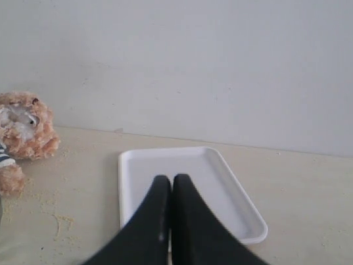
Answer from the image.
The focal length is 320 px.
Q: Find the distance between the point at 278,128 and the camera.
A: 67.5 centimeters
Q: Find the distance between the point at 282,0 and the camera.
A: 55.6 centimeters
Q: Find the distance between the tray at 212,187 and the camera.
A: 55.4 centimeters
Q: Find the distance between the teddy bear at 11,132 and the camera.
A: 54.3 centimeters
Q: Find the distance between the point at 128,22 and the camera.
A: 61.0 centimeters
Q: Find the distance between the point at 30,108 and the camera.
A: 57.6 centimeters
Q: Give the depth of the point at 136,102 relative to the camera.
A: 69.0 centimeters
